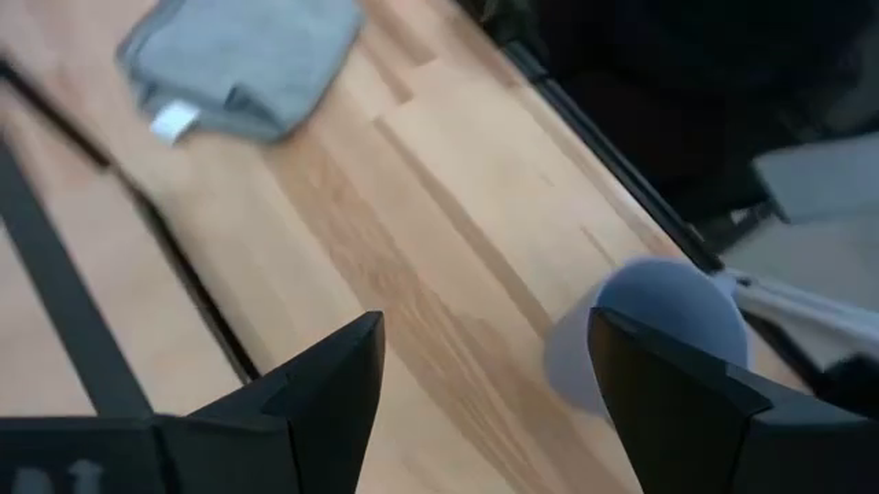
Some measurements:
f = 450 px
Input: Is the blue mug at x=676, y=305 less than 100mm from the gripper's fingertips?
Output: no
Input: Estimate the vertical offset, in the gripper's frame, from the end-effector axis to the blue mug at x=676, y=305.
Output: down by 67mm
